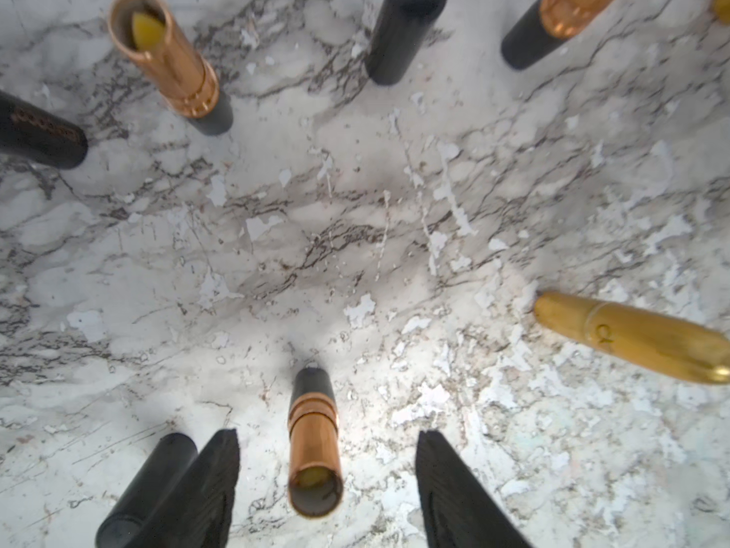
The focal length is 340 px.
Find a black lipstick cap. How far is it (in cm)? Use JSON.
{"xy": [415, 0], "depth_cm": 11.0}
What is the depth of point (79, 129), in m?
0.147
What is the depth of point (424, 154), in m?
0.157
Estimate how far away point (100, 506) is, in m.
0.159
